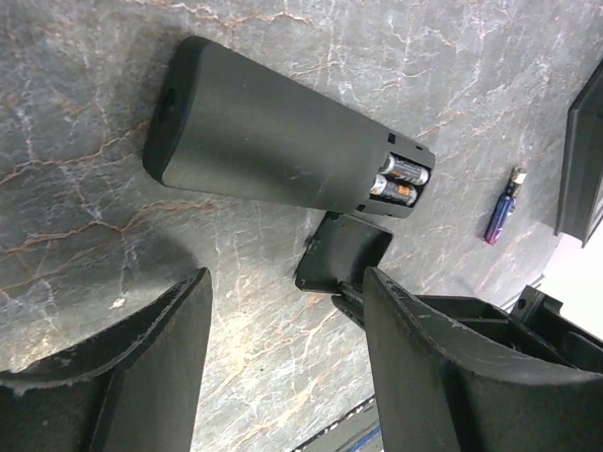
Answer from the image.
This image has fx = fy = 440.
Q1. From where this photo was taken, how far away is the spot at <247, 402>? [mm] Reply in plain English.
A1. The range from the camera to the spot at <247, 402> is 219 mm.

Q2. For this image, is the camera closer to the spot at <57, 235> or not, when compared with the spot at <271, 293>?
A2. yes

Q3. Please tell me the depth of the spot at <142, 252> as seen from the camera. [mm] Reply in plain English.
A3. The z-distance from the camera to the spot at <142, 252> is 130 mm.

Q4. Check whether the distance from the camera to the spot at <428, 2> exceeds 200 mm.
A4. no

